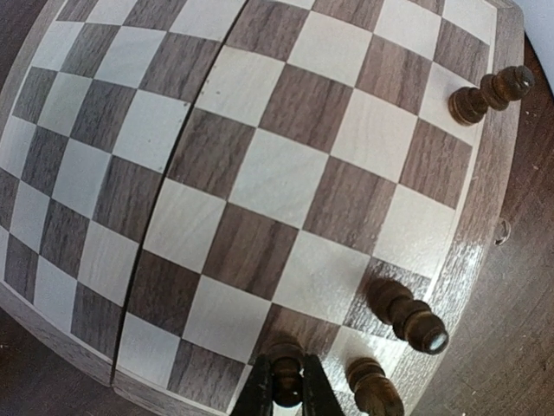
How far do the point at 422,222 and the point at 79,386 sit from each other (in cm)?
22.6

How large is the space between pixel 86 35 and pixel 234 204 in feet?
0.409

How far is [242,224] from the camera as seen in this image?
110 millimetres

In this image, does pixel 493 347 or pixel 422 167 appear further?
pixel 493 347

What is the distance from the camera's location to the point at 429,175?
0.110 meters

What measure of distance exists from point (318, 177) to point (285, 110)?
0.029 metres

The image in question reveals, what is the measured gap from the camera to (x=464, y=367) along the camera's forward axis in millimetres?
136

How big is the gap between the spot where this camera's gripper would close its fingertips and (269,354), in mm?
8

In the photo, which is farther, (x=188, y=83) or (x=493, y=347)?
(x=493, y=347)

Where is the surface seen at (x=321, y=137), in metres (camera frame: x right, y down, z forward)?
(0.014, -0.031, 0.109)

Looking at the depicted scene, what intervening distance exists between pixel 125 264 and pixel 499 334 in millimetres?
208

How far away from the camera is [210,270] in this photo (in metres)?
0.110

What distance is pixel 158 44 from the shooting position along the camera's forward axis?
0.355 ft

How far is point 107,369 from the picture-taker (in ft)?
0.367

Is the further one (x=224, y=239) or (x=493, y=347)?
(x=493, y=347)

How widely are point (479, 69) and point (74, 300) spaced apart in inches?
8.88

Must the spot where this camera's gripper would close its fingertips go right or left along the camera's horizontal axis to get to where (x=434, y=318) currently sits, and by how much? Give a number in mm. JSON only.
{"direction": "right", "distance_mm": 43}

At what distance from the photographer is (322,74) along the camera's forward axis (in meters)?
0.108

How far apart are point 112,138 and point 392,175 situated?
0.120 metres

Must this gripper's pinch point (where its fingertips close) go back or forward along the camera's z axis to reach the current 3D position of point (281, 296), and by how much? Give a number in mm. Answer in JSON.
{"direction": "forward", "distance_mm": 18}

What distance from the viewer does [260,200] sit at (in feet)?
0.360

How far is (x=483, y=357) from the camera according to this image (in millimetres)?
136

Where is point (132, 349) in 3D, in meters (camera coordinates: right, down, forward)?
(-0.070, 0.061, 0.112)

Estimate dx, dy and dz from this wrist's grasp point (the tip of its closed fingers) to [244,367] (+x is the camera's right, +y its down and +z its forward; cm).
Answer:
(-1.8, 1.1, 1.8)

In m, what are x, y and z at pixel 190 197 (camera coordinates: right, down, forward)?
(-0.037, -0.008, 0.110)
